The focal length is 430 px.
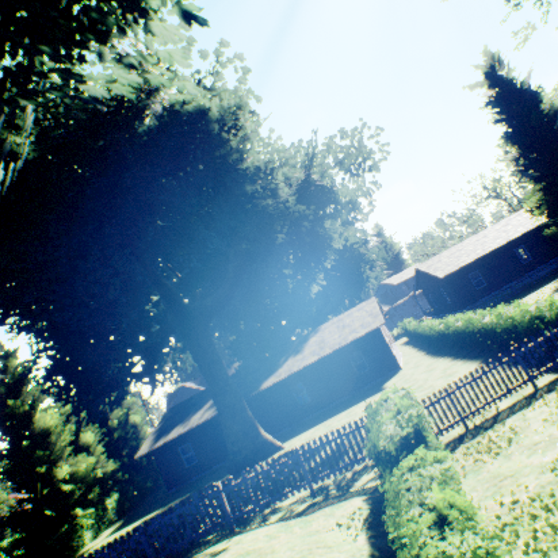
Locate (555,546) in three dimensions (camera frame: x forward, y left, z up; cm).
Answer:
(631, -416, -399)

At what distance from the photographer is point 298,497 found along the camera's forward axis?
1462 cm

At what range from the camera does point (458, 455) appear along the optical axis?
37.7ft

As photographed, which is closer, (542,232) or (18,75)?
(18,75)

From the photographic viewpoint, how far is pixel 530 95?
112 feet

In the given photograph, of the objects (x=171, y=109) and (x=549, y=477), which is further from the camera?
(x=171, y=109)

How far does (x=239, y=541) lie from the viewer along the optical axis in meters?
11.8

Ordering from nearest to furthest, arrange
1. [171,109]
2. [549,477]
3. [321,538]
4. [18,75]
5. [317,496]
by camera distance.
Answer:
[18,75], [549,477], [321,538], [317,496], [171,109]

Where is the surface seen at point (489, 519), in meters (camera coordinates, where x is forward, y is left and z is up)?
(7.91, -3.92, -4.42)

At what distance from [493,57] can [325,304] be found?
31.8m

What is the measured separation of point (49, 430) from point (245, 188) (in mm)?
26894

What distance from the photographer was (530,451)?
943 centimetres

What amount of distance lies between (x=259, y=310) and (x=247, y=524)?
15932mm

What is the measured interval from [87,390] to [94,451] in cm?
1535

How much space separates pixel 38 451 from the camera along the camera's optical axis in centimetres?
3497

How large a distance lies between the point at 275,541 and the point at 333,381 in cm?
2255

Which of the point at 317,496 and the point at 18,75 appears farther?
the point at 317,496

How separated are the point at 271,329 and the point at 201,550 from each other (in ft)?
152

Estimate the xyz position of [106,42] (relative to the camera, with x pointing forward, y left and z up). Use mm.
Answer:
(6759, 2596, 3631)

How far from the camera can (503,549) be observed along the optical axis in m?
4.47

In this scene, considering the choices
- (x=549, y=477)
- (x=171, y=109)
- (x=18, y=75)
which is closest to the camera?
(x=18, y=75)

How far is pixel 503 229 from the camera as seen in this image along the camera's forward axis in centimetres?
4012

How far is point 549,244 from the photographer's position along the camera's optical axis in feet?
122
